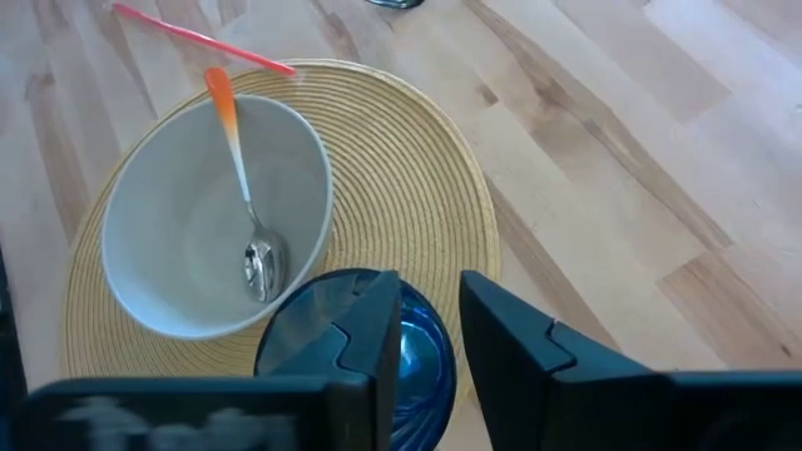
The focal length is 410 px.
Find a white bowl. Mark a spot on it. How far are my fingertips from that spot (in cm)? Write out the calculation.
Where the fingertips would meet: pixel (438, 292), depth ~ 10.9 cm
White bowl: pixel (177, 224), depth ~ 32.1 cm
Forward = object depth - fingertip depth = 32.1 - 10.9 = 21.2 cm
Right of the fingertips ~ -18.6 cm
Down from the fingertips ~ -1.7 cm
Total distance = sqrt(forward**2 + right**2 + down**2) = sqrt(21.2**2 + (-18.6)**2 + (-1.7)**2) = 28.3 cm
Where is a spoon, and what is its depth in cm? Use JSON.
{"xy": [263, 262], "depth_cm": 30.1}
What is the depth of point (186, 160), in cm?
31.2
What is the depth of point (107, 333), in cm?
32.7
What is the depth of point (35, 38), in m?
0.463
